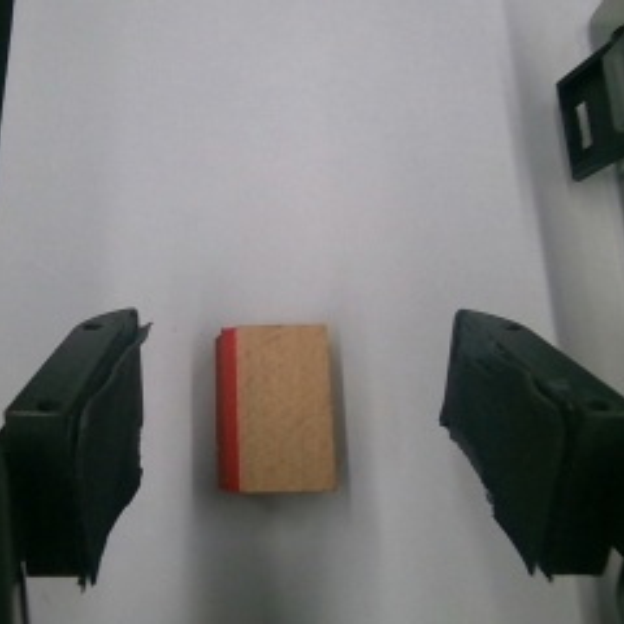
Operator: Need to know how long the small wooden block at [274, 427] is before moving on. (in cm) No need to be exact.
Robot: around 3 centimeters
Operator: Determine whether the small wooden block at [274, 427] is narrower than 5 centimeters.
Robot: yes
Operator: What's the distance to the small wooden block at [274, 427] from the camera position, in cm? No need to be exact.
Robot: around 12 centimeters
